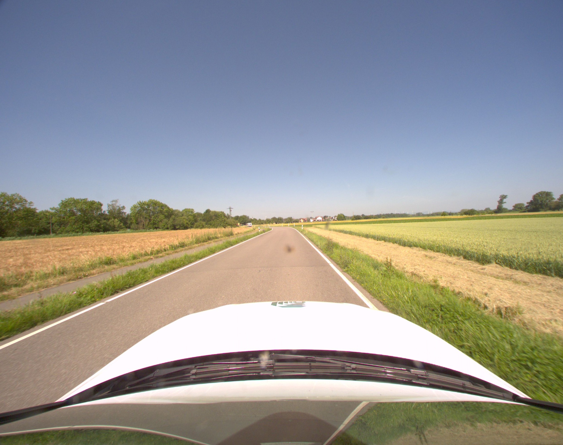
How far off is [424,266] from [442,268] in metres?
0.60

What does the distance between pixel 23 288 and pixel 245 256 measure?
719 centimetres

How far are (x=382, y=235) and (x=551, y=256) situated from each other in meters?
12.3

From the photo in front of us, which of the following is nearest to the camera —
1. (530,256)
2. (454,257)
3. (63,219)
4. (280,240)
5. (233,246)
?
(530,256)

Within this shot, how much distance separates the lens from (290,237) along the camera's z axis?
69.1 ft

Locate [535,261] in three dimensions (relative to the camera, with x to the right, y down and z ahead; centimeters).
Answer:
(840, 133, 708)

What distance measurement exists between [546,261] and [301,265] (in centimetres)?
793

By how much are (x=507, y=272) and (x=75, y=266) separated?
1689 centimetres

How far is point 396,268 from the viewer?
24.0 feet

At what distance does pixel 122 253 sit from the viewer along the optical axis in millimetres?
12017

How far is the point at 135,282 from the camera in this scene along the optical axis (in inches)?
240

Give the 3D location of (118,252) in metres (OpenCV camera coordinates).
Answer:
(-10.41, 1.91, 13.09)

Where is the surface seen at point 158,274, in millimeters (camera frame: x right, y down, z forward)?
(-4310, 1773, 7134)

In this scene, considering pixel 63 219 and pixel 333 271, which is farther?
pixel 63 219

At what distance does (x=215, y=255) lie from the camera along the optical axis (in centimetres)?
1120

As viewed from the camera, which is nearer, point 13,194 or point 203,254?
point 203,254

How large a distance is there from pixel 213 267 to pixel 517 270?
10744 millimetres

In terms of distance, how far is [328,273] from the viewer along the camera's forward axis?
20.3 ft

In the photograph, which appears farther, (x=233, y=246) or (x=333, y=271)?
(x=233, y=246)

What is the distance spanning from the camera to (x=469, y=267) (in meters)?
8.40

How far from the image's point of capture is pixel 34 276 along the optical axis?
7.89 metres

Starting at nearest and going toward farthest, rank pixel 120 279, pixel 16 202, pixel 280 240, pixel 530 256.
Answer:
pixel 120 279, pixel 530 256, pixel 280 240, pixel 16 202

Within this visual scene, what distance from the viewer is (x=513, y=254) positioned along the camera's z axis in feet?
25.7
